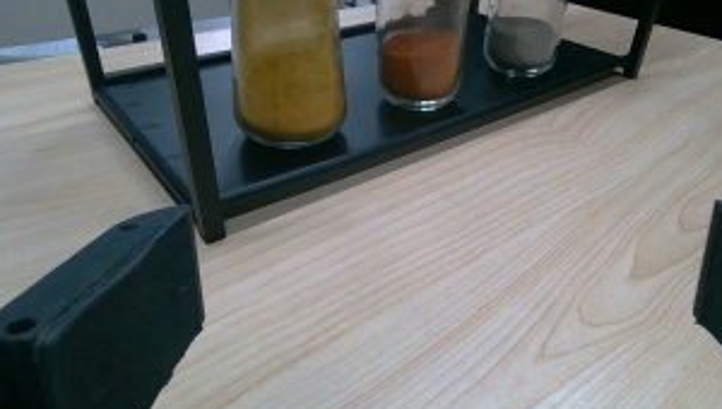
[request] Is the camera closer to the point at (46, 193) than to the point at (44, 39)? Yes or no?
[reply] Yes.
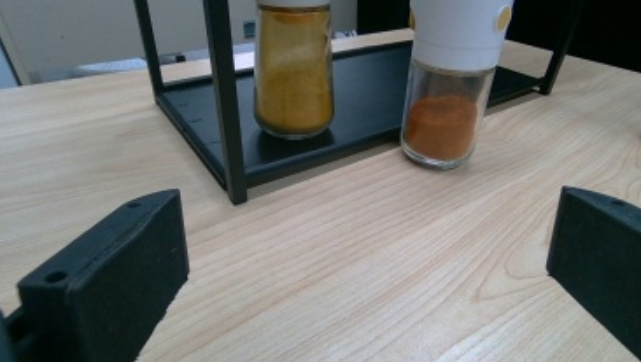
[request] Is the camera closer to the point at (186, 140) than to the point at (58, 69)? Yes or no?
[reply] Yes.
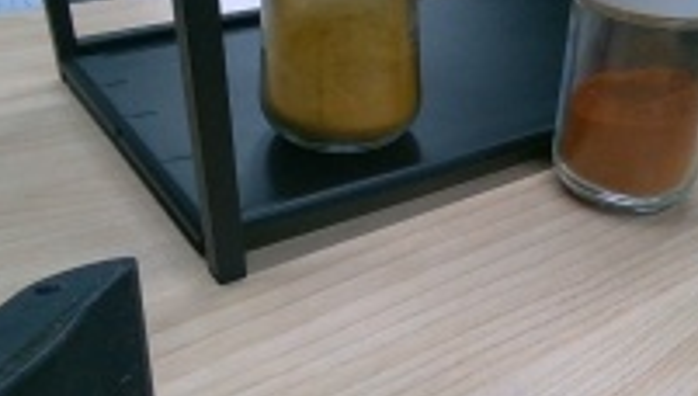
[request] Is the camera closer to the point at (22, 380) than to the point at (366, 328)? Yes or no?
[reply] Yes.
